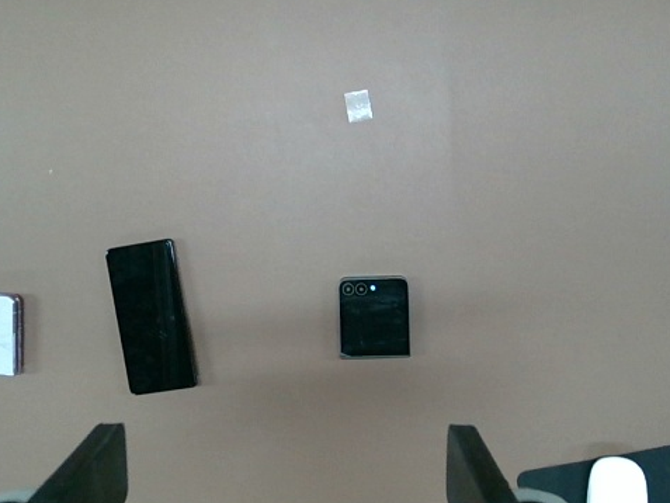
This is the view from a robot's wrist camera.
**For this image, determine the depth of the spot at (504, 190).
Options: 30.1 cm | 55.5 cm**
55.5 cm

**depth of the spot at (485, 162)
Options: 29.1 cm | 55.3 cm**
55.3 cm

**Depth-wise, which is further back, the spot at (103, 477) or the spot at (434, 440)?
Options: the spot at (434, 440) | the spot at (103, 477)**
the spot at (434, 440)

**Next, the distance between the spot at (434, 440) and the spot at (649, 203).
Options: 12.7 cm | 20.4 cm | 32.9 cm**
32.9 cm

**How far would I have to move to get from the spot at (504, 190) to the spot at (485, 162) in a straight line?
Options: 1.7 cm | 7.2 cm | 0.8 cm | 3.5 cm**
3.5 cm

